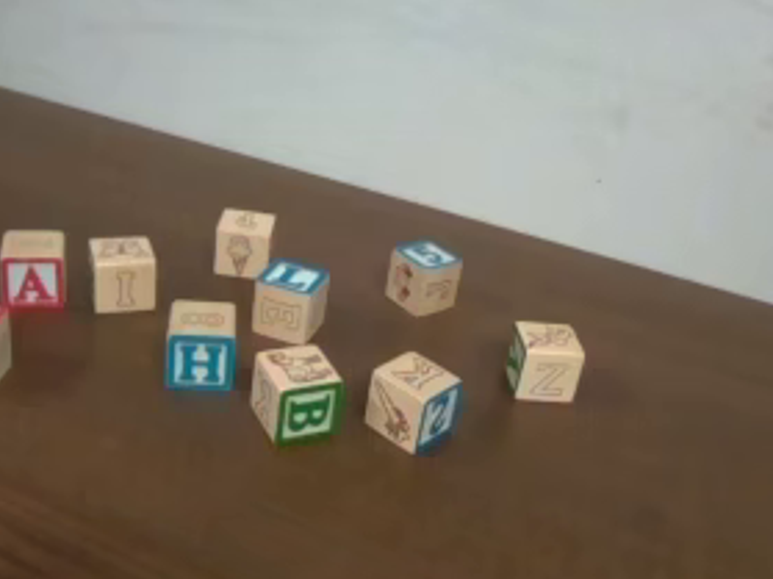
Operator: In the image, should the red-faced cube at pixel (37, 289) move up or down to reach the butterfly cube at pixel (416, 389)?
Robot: down
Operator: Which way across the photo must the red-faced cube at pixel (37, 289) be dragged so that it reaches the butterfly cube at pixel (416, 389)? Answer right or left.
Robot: right
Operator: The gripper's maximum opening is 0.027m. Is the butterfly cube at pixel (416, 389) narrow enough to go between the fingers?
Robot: No.
